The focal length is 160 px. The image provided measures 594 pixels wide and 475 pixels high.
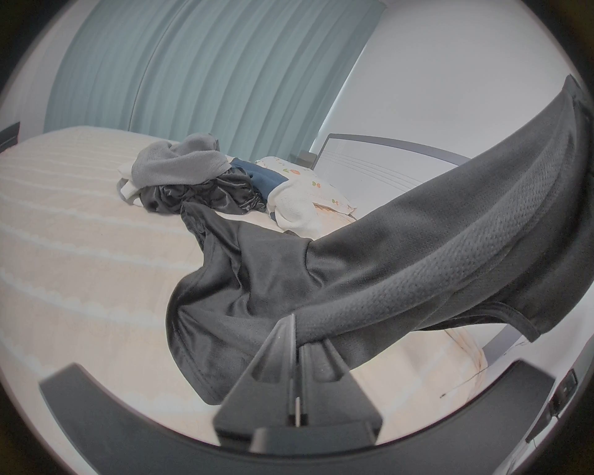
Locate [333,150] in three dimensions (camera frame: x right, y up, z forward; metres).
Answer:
(0.263, 0.612, 1.029)

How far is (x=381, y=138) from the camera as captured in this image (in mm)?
667

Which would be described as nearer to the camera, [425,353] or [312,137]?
[425,353]

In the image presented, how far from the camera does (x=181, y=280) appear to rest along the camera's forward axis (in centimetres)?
14.3

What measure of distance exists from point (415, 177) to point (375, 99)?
27.73 inches

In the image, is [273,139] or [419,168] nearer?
[419,168]

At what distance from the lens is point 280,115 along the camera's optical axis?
122.9 cm

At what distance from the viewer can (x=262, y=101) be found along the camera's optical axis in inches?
43.57

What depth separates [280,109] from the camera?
1.202 m

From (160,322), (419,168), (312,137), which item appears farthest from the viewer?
(312,137)

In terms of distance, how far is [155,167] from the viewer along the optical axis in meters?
0.195

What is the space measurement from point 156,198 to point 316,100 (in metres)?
1.638

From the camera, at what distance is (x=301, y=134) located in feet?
4.590

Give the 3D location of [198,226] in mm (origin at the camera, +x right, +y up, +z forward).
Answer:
(-162, 18, 241)

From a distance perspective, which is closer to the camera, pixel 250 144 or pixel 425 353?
pixel 425 353

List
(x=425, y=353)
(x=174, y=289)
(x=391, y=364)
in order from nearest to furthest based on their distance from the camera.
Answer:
(x=174, y=289) → (x=391, y=364) → (x=425, y=353)

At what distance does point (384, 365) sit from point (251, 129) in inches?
63.92

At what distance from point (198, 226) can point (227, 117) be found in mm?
1381

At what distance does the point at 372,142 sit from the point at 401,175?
0.975 feet

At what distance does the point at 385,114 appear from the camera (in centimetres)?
68.2

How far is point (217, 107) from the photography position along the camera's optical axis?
102.7 centimetres

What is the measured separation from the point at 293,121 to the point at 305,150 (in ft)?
1.017

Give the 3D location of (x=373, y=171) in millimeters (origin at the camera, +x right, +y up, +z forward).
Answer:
(367, 312, 689)
